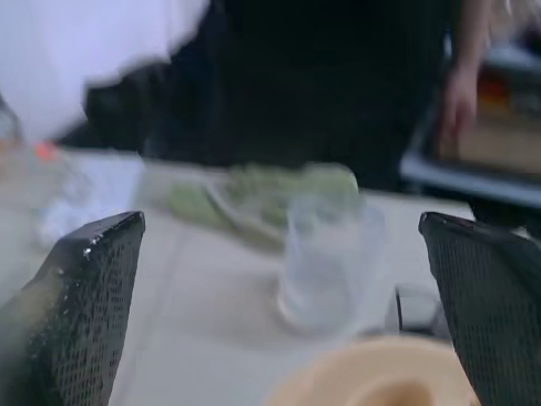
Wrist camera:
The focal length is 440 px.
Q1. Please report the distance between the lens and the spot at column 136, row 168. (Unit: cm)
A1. ~57.6cm

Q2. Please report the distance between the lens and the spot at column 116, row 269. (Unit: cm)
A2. ~7.9cm

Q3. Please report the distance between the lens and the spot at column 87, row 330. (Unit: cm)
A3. ~6.4cm

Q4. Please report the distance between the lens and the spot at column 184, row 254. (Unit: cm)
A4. ~48.5cm

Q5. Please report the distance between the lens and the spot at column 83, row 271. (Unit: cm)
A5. ~6.4cm

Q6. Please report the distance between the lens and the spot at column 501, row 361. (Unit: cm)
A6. ~7.3cm

